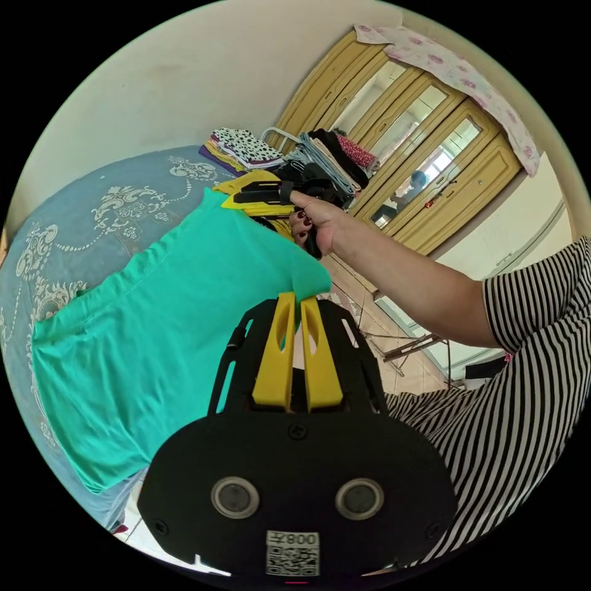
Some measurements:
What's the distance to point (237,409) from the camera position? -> Approximately 5.7 cm.
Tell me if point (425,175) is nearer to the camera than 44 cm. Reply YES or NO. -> NO.
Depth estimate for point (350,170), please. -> Approximately 66.0 cm.
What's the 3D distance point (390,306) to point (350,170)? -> Approximately 162.1 cm.
